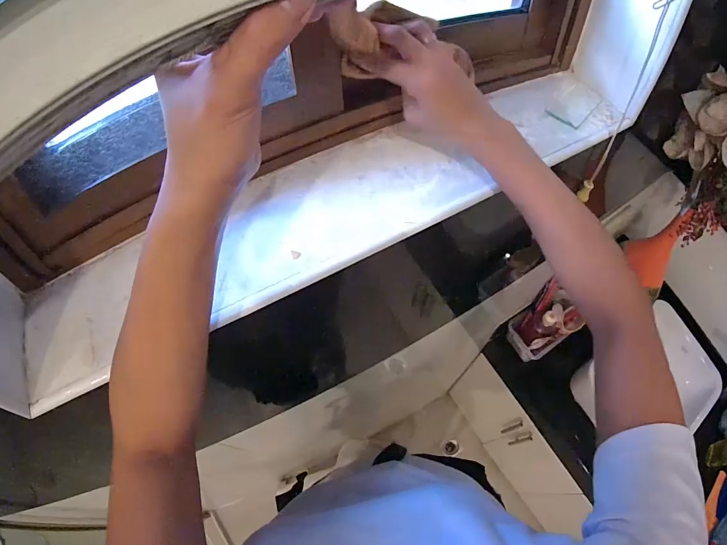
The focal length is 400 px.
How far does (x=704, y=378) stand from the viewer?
783 mm

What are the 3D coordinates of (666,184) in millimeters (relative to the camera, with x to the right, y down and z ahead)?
(875, -234, 877)

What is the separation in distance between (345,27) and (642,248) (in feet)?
3.177

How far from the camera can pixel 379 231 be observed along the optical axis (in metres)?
0.325

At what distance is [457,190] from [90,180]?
323 mm

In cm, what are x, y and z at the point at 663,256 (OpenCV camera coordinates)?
(78.8, -2.2, 82.3)

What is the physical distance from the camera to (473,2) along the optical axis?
2.221 ft

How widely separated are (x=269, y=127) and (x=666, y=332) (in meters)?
1.146

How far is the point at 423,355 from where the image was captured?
1.755m

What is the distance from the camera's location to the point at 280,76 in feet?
0.957

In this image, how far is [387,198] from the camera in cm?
34.1

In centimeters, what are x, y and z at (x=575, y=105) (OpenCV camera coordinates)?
(26.2, -20.2, 40.6)

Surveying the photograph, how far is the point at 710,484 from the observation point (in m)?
0.769

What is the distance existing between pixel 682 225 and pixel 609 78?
0.332 m

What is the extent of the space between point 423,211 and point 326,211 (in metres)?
0.083

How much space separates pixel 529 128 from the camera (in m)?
0.389

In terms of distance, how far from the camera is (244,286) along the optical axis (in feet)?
0.989
